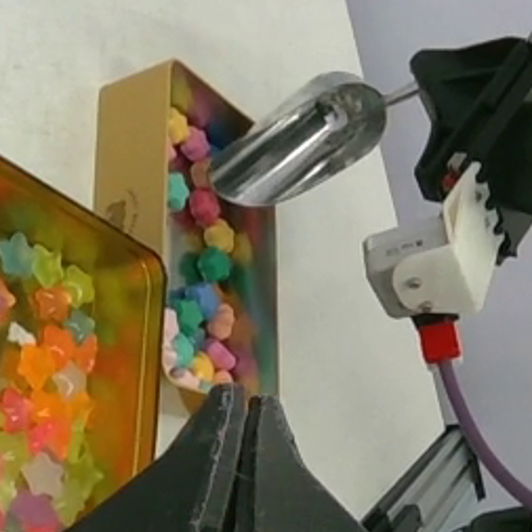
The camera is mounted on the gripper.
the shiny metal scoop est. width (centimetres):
5.4
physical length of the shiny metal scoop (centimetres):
10.7
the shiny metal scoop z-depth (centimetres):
48.2
